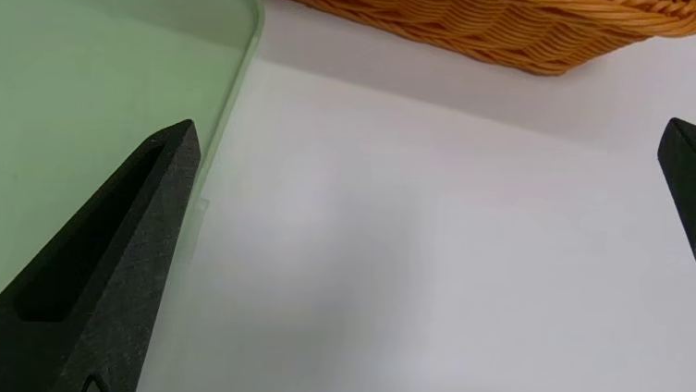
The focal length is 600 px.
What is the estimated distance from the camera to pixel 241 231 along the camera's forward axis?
27.6 centimetres

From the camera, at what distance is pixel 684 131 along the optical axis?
4.15 inches

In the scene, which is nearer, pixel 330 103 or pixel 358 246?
pixel 358 246

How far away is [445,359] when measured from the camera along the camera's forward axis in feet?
0.863

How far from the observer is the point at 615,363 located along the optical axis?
274mm

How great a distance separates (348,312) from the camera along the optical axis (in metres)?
0.266

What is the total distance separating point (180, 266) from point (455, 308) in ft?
0.404

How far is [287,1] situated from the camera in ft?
1.120

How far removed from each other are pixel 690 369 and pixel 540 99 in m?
0.158

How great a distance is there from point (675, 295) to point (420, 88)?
168mm

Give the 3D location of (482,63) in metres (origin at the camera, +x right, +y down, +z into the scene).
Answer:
(0.078, -0.077, 0.343)

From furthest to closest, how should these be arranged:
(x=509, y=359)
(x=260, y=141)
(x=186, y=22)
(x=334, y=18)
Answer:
(x=334, y=18), (x=186, y=22), (x=260, y=141), (x=509, y=359)

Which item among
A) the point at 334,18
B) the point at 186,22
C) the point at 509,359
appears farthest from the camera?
the point at 334,18

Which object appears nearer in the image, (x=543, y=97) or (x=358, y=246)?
(x=358, y=246)

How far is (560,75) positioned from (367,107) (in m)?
0.123

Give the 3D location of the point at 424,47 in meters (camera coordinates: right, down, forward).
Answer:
(0.045, -0.086, 0.341)

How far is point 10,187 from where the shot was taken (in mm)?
267

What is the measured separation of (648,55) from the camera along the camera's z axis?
0.368 m

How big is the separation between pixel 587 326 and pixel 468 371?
0.064 m

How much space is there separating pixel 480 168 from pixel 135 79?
180 mm

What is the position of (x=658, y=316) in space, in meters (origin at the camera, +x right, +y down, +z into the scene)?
(0.151, 0.059, 0.288)

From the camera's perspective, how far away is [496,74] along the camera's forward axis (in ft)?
1.119

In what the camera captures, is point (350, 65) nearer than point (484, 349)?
No
